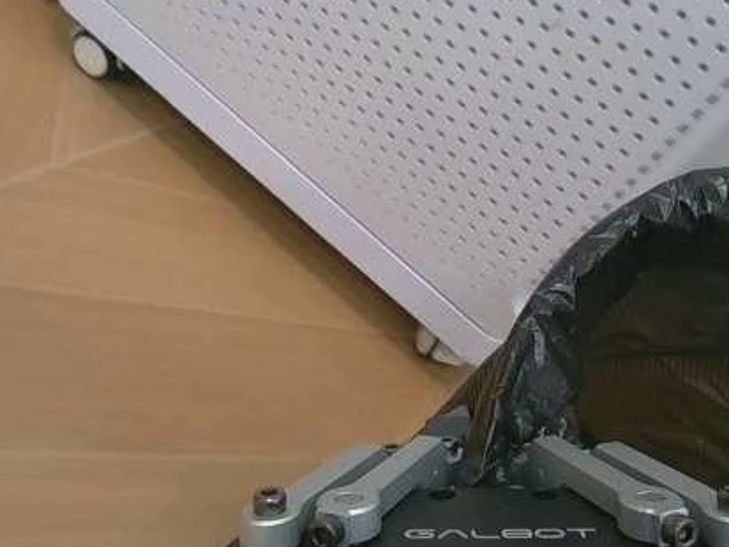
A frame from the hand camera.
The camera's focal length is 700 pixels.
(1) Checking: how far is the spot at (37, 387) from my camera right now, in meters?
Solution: 0.521 meters
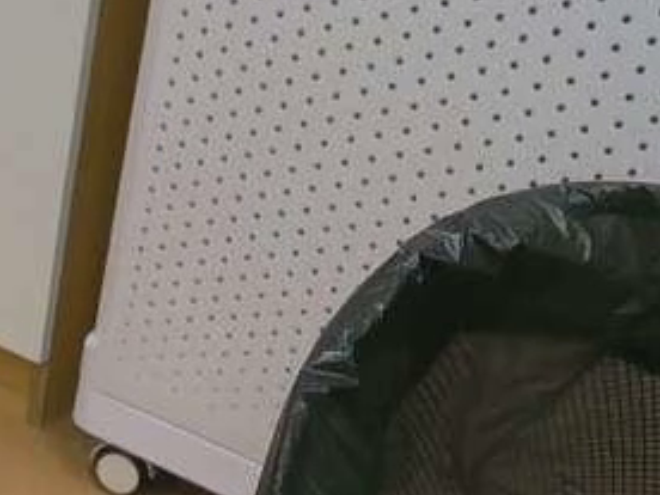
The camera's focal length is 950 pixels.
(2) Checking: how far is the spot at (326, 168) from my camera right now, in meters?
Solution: 0.640 meters
